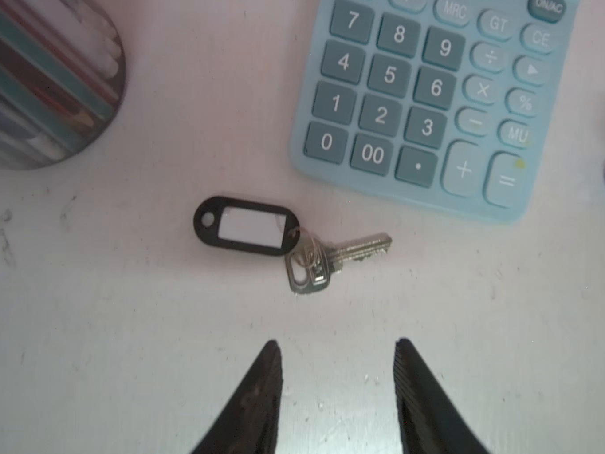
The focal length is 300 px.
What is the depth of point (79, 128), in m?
0.12
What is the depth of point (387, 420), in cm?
14.5
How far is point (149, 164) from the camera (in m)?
0.14
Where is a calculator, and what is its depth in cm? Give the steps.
Pixel: (443, 28)
Opposite edges: (315, 21), (560, 77)
Size in pixels = √((560 - 315)² + (77 - 21)²) = 251 px
True size ≈ 11.9 cm
Distance = focal length × true size / size in pixels = 300 × 11.9 / 251 = 14.2 cm
